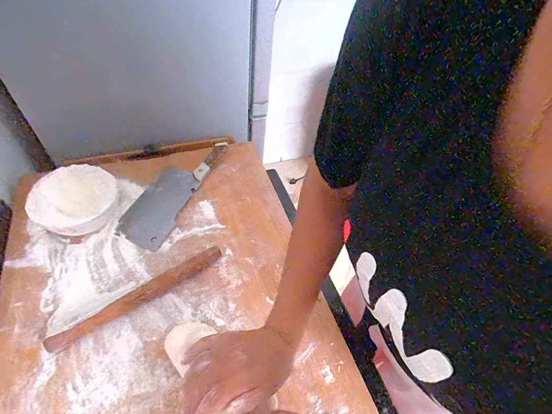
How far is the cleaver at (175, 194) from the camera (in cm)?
66.5
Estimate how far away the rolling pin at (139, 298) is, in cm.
50.4
